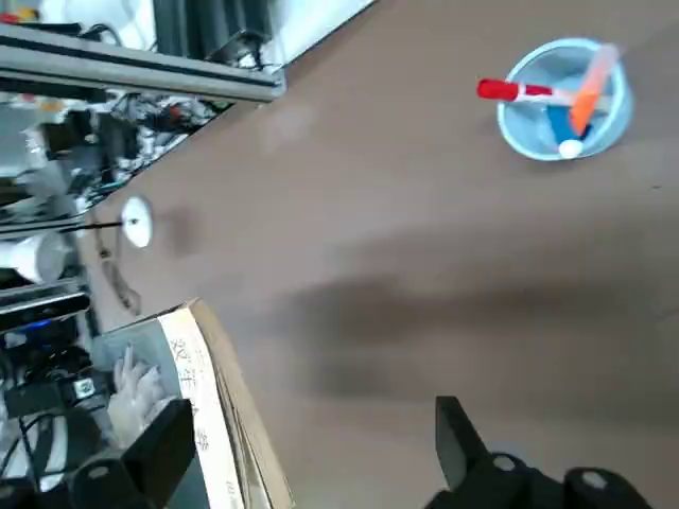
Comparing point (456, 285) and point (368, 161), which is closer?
point (456, 285)

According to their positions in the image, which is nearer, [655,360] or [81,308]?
[655,360]

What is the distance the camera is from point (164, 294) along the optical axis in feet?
3.56

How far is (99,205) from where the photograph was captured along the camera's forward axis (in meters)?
1.30

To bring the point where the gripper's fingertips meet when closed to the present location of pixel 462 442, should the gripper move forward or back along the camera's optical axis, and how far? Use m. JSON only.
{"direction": "back", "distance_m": 0.049}

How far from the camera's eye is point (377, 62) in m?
0.54

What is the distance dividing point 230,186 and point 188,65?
27.8cm

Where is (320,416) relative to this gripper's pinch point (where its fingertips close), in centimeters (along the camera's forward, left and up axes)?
(57.7, 2.7, -23.2)

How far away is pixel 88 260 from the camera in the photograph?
58.13 inches

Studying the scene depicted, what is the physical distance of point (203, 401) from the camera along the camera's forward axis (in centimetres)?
27.0

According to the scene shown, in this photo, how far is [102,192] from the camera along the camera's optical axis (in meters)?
1.22

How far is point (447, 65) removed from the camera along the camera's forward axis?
0.47 metres

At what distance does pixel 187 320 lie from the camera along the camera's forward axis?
0.28m

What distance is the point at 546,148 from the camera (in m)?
0.34

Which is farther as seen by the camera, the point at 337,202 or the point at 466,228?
the point at 337,202

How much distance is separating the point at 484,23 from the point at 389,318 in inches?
15.03

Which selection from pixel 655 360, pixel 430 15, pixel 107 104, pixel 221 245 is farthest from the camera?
pixel 107 104

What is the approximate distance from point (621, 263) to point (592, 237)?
0.115 ft

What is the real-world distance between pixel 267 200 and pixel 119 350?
0.41 meters

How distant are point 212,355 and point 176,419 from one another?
145 mm

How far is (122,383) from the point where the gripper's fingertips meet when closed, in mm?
292

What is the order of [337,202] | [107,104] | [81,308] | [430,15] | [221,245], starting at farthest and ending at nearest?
[107,104] → [221,245] → [337,202] → [81,308] → [430,15]

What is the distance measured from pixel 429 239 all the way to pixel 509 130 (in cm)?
20.3

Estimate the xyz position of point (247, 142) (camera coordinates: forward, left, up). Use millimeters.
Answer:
(745, 169, 207)

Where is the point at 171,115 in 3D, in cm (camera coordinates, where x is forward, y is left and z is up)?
(91.2, 37.9, 31.6)

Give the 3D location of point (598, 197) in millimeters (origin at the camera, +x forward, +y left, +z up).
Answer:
(393, -248, 56)

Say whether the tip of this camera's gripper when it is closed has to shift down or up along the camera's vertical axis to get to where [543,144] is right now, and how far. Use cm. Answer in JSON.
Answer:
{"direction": "up", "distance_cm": 15.0}
